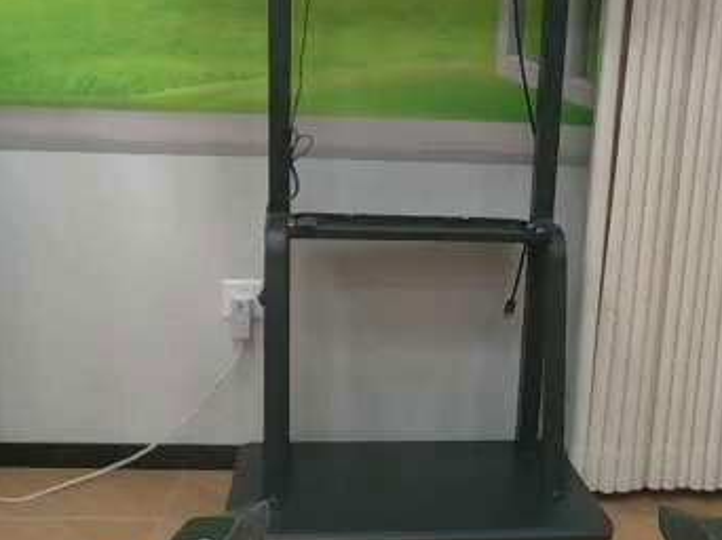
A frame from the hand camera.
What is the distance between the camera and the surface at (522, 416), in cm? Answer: 171.1 cm from the camera.
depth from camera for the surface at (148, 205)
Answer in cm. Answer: It's about 173.3 cm away.
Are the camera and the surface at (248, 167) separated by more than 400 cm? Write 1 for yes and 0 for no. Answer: 0
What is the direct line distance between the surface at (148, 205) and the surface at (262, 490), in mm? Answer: The distance is about 633 mm.
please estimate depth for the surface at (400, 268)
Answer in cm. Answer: It's 175.9 cm away.
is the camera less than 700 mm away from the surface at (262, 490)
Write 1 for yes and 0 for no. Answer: 0
